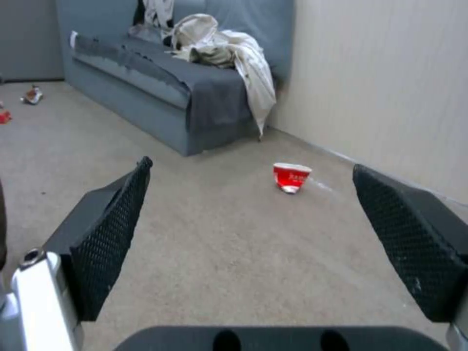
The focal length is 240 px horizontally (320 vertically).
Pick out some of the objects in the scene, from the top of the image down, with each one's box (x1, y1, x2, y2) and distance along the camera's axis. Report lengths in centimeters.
gray sofa: [57, 0, 294, 156], 112.2 cm
beige jacket: [172, 14, 276, 136], 142.4 cm
crumpled wrapper: [20, 85, 43, 105], 139.8 cm
red paper cup: [273, 163, 312, 194], 95.3 cm

